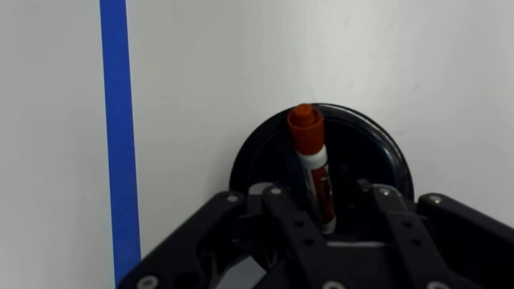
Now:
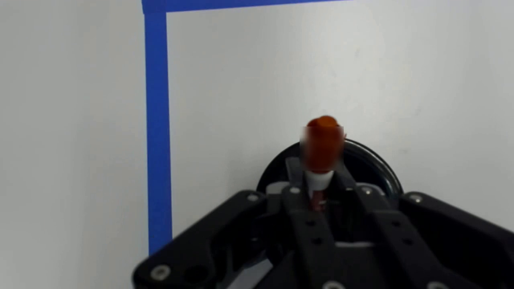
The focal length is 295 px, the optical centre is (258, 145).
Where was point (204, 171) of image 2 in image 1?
[173, 165]
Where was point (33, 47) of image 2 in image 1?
out of view
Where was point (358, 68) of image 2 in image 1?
[347, 37]
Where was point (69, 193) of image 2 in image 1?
[17, 198]
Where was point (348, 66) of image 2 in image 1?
[336, 35]
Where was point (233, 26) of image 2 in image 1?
out of view
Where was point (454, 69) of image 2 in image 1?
[457, 34]
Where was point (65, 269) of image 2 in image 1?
[19, 284]
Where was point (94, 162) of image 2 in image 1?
[44, 160]
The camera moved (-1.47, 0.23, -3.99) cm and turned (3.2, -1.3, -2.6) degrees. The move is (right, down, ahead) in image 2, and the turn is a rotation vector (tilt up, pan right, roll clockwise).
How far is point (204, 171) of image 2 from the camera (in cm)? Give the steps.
Same point in image 1: (173, 165)
Lens distortion: small
Corrected for the turn = (173, 165) rotated by (-3.2, 1.3, 2.6) degrees = (179, 178)
Parallax in x = 179 - 204 = -25 px
Pixels from centre = 179 - 258 = -79 px
Depth = (focal length * move right - pixels from centre * move ahead) / parallax = (295 * (-1.47) - (-79) * (-3.99)) / (-25) = (-433.65 - 315.21) / (-25) = -748.86 / (-25) = 30.0 cm
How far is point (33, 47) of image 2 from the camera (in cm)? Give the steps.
Same point in image 1: out of view, so can't triangulate
Depth ≈ 32.2 cm
